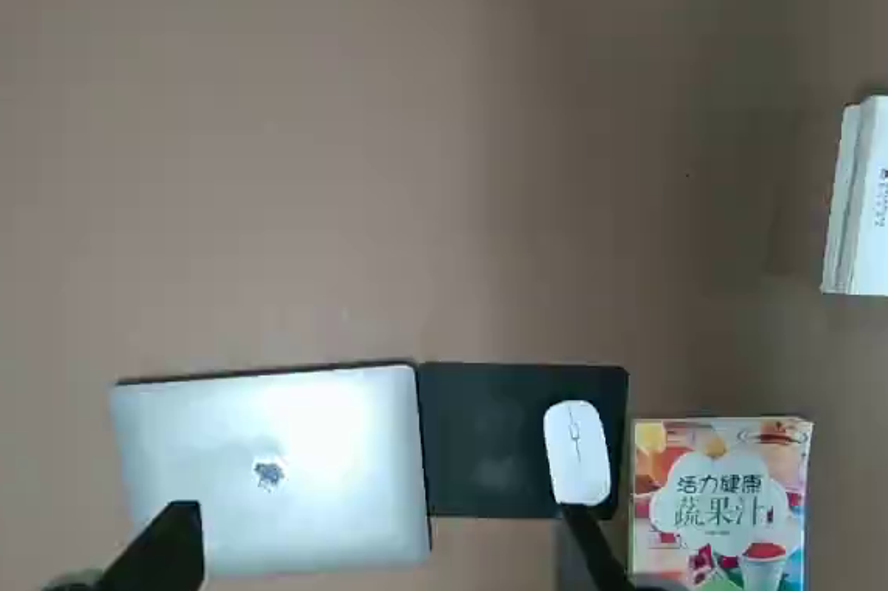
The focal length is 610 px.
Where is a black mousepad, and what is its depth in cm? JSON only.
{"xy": [480, 408], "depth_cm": 59.9}
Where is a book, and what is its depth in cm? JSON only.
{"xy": [718, 501], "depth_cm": 59.9}
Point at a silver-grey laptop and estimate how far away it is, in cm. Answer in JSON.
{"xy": [300, 463], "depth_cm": 60.2}
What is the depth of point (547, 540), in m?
0.625
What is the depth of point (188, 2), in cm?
54.3
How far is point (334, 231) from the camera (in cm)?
57.5
